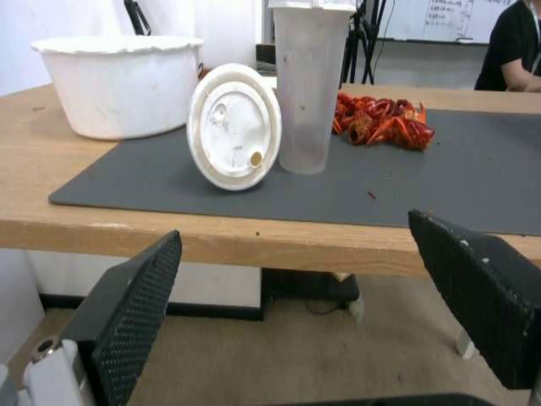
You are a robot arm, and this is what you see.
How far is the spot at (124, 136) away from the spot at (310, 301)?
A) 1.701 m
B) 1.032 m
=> B) 1.032 m
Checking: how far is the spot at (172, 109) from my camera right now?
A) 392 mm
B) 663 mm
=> A) 392 mm
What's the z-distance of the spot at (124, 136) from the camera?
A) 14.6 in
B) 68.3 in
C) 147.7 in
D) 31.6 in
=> A) 14.6 in
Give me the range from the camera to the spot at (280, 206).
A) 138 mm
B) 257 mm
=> B) 257 mm
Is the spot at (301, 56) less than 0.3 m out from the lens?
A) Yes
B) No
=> A) Yes
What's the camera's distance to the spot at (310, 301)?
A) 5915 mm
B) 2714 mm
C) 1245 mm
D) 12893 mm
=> C) 1245 mm
